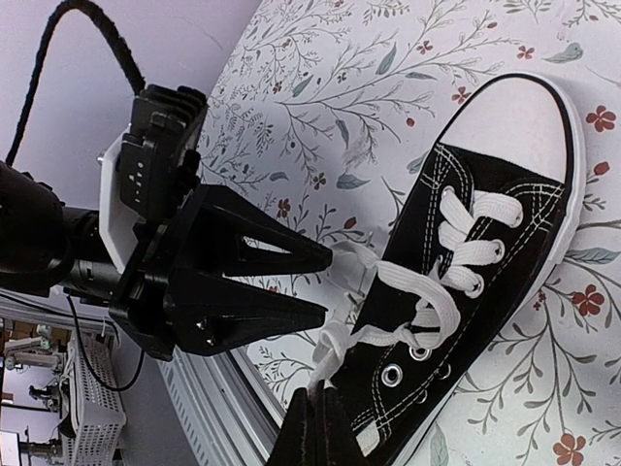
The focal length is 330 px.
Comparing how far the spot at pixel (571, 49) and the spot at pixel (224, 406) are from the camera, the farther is the spot at pixel (224, 406).
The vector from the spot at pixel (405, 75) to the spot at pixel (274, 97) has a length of 7.1 in.
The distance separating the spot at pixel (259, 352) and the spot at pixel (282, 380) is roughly 1.5 in.
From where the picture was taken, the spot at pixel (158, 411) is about 16.1 in away.
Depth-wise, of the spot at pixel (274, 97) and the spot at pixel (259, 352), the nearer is the spot at pixel (259, 352).
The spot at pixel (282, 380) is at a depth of 9.8 in.
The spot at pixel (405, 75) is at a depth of 9.1 in.
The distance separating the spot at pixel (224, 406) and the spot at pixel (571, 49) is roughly 16.2 in.
